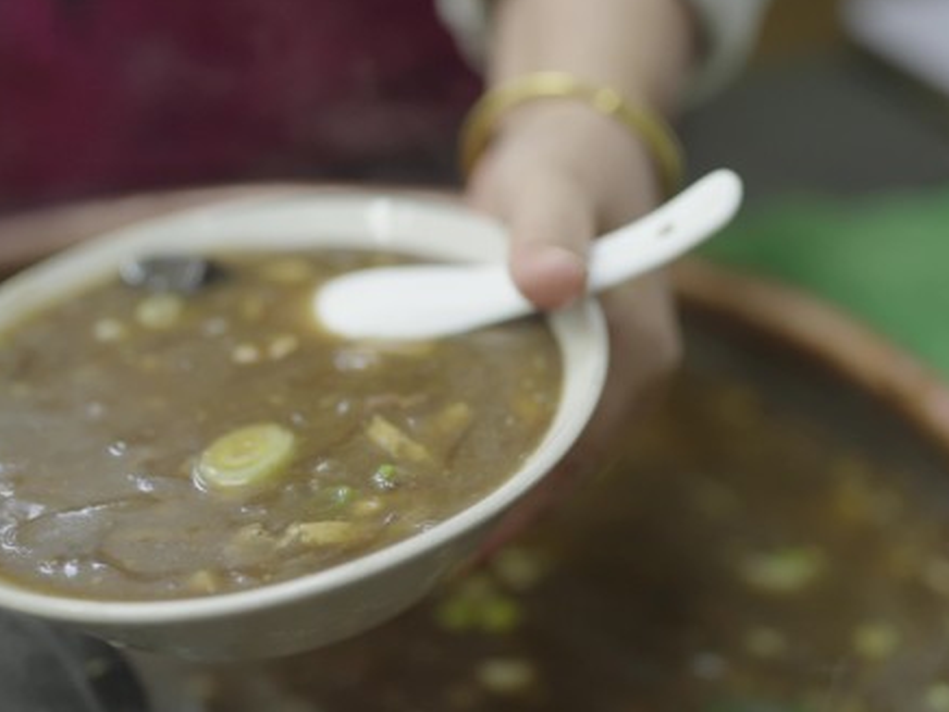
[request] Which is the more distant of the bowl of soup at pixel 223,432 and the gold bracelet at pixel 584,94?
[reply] the gold bracelet
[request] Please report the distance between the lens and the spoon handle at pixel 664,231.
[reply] 50.6 cm
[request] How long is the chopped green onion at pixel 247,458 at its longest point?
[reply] 2.4 cm
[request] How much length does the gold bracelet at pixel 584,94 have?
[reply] 5.9 cm
